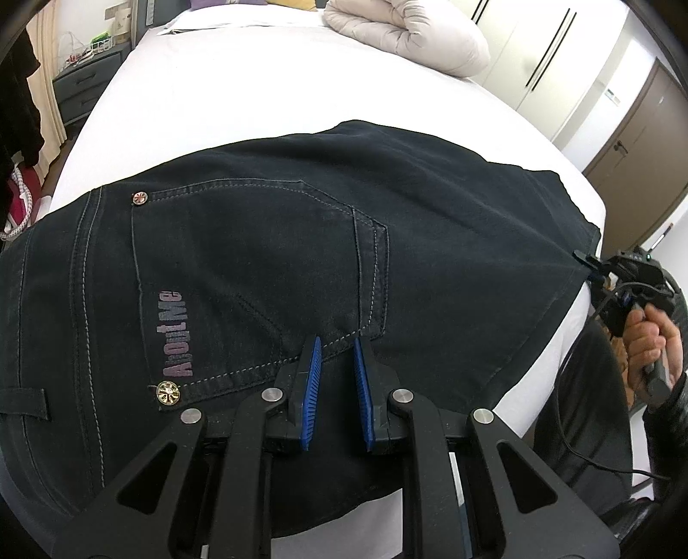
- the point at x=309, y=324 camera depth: 12.7 cm
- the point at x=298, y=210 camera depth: 15.1 cm
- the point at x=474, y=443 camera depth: 5.7 cm
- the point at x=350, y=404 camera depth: 11.4 cm
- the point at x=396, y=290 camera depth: 14.9 cm
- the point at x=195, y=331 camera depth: 10.9 cm
